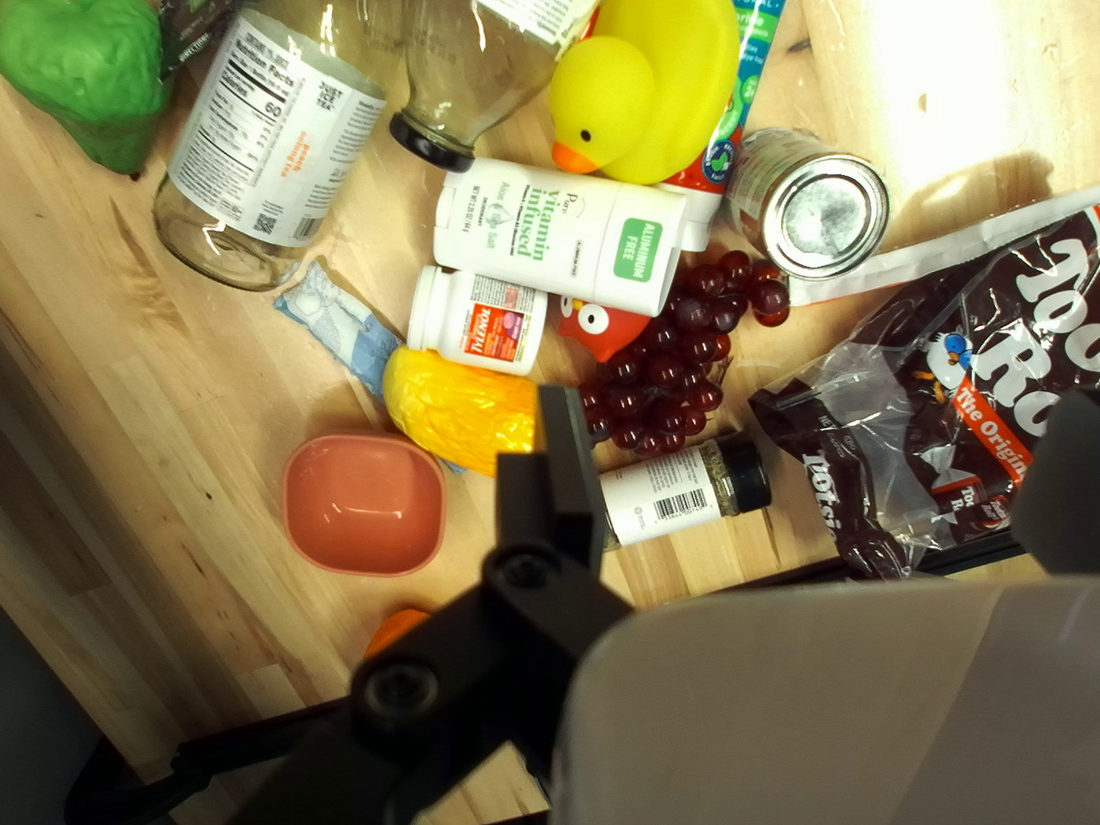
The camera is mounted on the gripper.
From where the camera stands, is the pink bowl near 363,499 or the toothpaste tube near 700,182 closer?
The toothpaste tube
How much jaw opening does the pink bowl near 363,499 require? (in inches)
3.7 in
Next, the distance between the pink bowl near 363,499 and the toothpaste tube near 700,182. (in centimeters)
25.9 cm
